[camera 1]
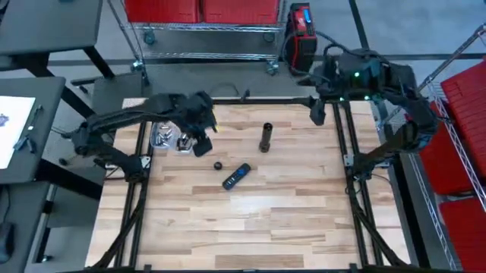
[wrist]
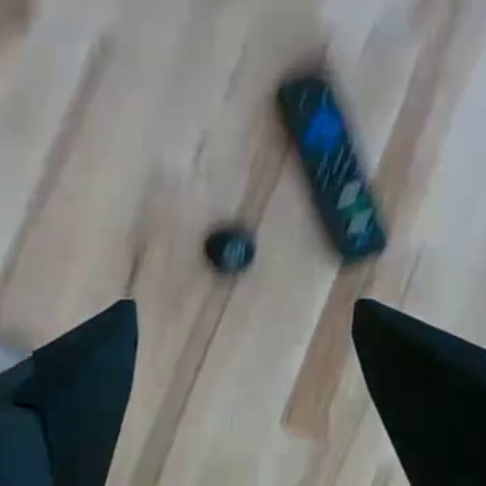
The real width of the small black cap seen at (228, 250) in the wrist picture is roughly 3 centimeters.
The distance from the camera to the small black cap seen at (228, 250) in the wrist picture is 29 centimeters.
